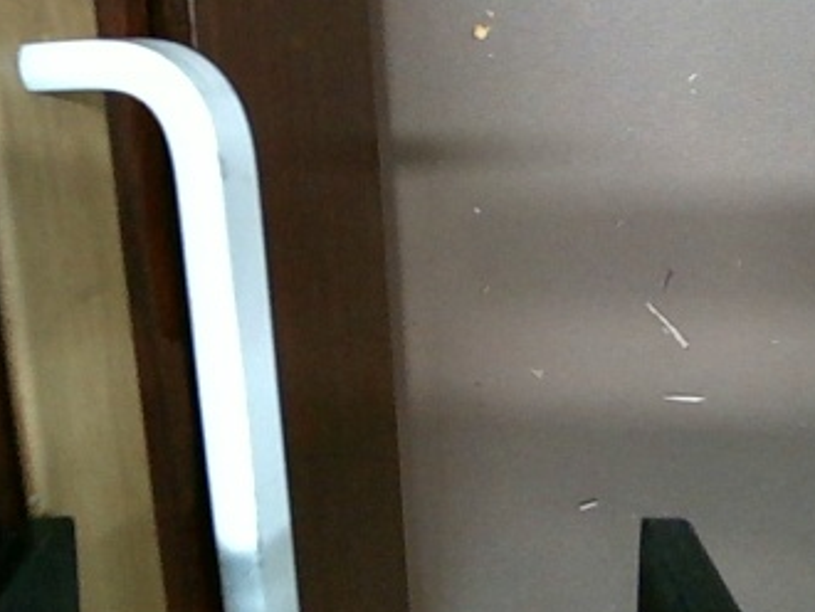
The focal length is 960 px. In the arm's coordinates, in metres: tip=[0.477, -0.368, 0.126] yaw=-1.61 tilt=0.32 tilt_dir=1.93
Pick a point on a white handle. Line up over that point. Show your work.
White handle: pixel (169, 77)
Where the gripper would land: (514, 295)
Offset right in the picture ≈ -0.020 m
Offset up in the picture ≈ 0.082 m
Picture right, in the arm's axes = (cos(yaw), sin(yaw)) = (cos(-1.61), sin(-1.61)) = (-0.039, -0.999)
Picture up, in the arm's axes = (-sin(yaw), cos(yaw)) = (0.999, -0.039)
Move = offset right × picture right + offset up × picture up = -0.020 × (-0.039, -0.999) + 0.082 × (0.999, -0.039) = (0.083, 0.017) m
Target = tip + move = (0.477, -0.368) + (0.083, 0.017) = (0.560, -0.351) m
Length of the move = √(0.083² + 0.017²) = 0.085 m
Lined up before the move (within 0.02 m)? 0.085 ≥ 0.02, so no
